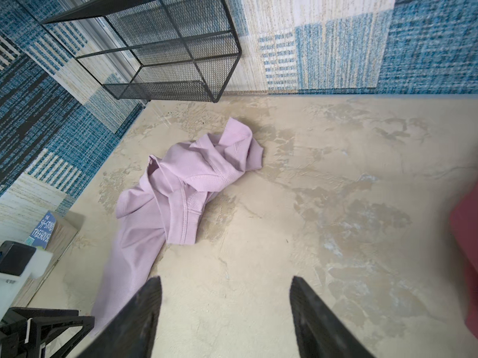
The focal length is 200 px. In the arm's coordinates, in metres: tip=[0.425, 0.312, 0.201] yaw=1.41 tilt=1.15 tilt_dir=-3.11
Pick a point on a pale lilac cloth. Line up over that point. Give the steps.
Pale lilac cloth: at (159, 208)
Going straight down, the gripper lands at: (284, 318)
Offset right in the image ≈ -0.169 m
Offset up in the image ≈ 0.145 m
Image right, in the arm's axes = (cos(yaw), sin(yaw)) = (cos(1.41), sin(1.41)) = (0.160, 0.987)
Image up, in the arm's axes = (-sin(yaw), cos(yaw)) = (-0.987, 0.160)
Move = offset right · image right + offset up · image up = -0.169 · (0.160, 0.987) + 0.145 · (-0.987, 0.160) = (-0.170, -0.144) m
Goal = tip + move = (0.425, 0.312) + (-0.170, -0.144) = (0.255, 0.168) m
Distance to move = √((-0.170)² + (-0.144)²) = 0.223 m
Lined up to begin with (within 0.02 m)? 0.223 ≥ 0.02, so no
